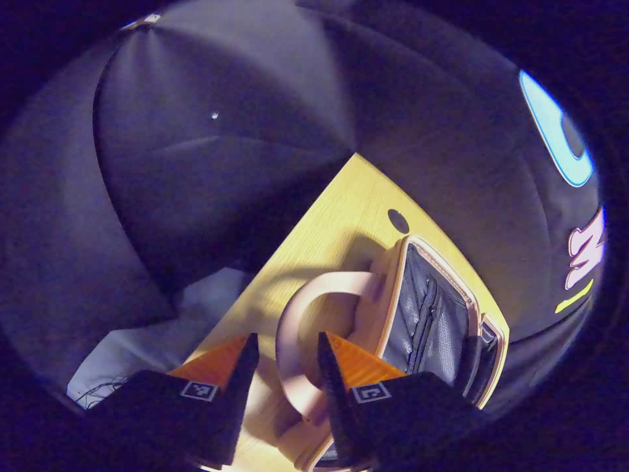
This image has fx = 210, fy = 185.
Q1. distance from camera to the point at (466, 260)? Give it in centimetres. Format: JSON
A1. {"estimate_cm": 46.1}

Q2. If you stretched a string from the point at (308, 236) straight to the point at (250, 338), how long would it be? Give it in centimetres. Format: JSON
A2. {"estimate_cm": 15.7}

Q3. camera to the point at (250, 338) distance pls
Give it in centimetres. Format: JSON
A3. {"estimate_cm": 12.1}

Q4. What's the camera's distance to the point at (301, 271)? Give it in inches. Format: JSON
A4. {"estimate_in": 8.9}

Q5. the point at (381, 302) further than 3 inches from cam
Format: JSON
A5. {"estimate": true}

